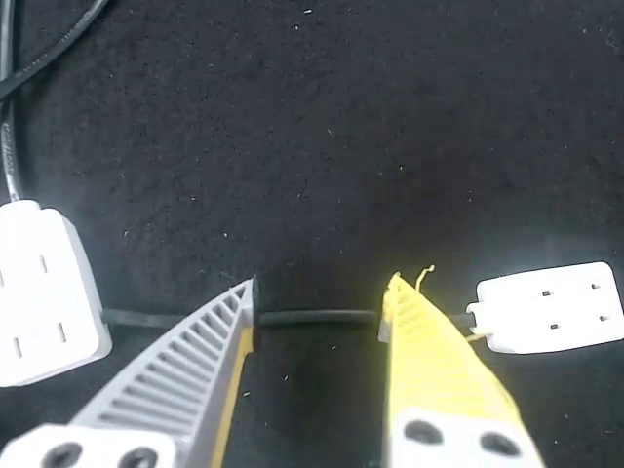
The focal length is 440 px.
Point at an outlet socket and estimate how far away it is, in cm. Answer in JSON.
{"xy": [551, 305], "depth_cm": 16.4}
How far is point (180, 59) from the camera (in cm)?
19.6
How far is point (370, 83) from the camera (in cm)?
20.8
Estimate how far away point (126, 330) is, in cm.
15.9
